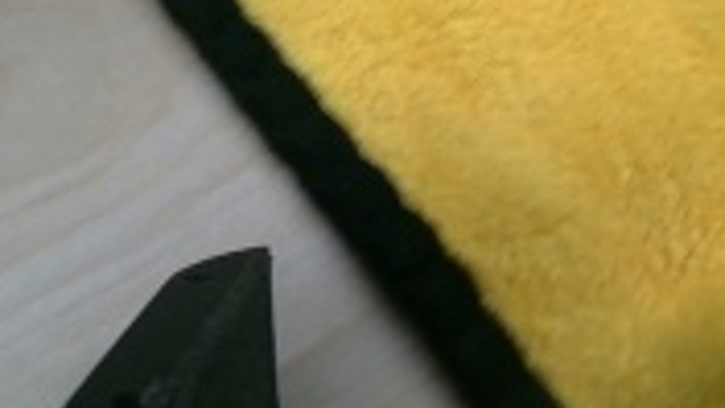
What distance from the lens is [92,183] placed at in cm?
12.9

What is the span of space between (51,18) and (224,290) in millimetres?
77

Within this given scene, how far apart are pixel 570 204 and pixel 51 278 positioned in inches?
2.81

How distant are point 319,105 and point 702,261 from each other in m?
0.06

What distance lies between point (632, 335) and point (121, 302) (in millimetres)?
68

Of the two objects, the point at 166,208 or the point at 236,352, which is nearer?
the point at 236,352

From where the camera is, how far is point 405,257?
0.12 m

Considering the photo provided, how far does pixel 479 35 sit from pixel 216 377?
0.08 m

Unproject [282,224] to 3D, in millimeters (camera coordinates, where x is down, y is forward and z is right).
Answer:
(3, 125, -11)

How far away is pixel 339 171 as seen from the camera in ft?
0.42

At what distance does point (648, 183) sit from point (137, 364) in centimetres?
8.3

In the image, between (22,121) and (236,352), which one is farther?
(22,121)

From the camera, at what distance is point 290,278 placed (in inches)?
4.78

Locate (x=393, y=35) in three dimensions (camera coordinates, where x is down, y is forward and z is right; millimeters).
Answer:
(-26, 141, 5)

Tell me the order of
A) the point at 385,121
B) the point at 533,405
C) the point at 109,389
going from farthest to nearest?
the point at 385,121 > the point at 533,405 > the point at 109,389

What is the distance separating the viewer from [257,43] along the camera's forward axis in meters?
0.14

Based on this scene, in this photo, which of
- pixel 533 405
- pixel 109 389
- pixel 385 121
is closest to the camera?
pixel 109 389

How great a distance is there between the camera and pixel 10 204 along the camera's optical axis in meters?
0.13

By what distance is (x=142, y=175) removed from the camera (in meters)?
0.13

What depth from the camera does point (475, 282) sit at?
0.12 meters

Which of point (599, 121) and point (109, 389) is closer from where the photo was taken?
point (109, 389)

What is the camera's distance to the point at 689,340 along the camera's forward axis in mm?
116

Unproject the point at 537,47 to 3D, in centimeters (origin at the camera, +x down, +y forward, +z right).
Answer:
(-2.4, 14.0, 2.8)
